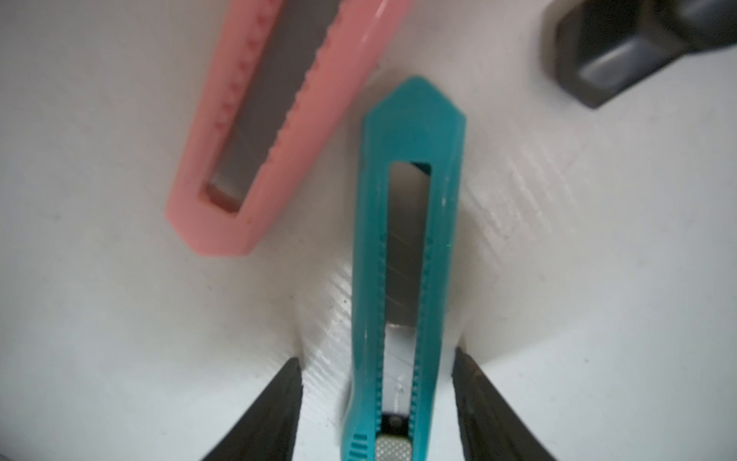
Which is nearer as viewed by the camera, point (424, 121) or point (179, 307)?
point (424, 121)

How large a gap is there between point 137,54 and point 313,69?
1.83 inches

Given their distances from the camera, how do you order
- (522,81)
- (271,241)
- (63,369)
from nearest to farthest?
1. (522,81)
2. (271,241)
3. (63,369)

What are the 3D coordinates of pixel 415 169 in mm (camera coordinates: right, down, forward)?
(13, -15, 72)

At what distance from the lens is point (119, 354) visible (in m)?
0.10

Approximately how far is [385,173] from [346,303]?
0.152 feet

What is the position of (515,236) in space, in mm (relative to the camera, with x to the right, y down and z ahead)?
(44, 2, 78)

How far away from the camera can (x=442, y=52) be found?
6.1 cm

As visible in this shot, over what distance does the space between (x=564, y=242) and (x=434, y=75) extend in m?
0.06

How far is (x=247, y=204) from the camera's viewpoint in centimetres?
6.8

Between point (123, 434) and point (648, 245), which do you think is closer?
point (648, 245)

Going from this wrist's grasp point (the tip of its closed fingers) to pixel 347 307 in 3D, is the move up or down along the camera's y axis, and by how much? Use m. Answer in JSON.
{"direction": "up", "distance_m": 0.025}

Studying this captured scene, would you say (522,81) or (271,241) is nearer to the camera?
(522,81)

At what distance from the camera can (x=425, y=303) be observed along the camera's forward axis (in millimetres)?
77

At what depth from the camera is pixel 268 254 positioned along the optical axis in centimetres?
8.5

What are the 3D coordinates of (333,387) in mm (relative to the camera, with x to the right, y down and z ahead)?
(-15, 61, 106)

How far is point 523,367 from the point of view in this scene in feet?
0.32

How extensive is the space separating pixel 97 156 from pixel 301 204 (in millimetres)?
58

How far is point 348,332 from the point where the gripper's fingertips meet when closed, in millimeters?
17

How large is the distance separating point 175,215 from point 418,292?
0.07 meters

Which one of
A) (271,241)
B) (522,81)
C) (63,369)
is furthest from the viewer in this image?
(63,369)

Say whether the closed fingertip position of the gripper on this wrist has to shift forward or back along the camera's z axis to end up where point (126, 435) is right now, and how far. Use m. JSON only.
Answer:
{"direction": "forward", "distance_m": 0.025}

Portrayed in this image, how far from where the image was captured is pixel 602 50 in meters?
0.06

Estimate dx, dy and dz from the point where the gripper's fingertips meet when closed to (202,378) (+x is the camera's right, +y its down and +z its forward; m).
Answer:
(-0.070, 0.007, 0.011)

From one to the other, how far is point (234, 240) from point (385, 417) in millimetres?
82

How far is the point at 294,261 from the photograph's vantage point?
0.281 feet

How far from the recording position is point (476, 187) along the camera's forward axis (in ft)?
0.24
